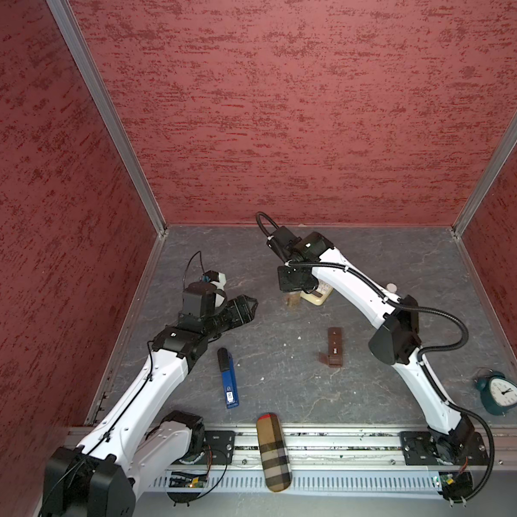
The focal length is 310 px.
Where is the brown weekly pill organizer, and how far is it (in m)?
(334, 357), 0.892 m
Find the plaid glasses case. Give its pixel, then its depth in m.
(274, 450), 0.725 m
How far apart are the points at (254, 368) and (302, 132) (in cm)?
71.4
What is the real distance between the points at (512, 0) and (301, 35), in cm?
48.5
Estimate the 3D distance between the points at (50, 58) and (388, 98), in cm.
84.0
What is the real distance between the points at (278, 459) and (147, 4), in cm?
108.8
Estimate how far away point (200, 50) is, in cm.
78.6
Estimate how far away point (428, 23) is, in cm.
73.5
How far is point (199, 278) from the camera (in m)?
1.088
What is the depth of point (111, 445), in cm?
41.8
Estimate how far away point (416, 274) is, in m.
1.104
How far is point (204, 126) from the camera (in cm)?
94.7
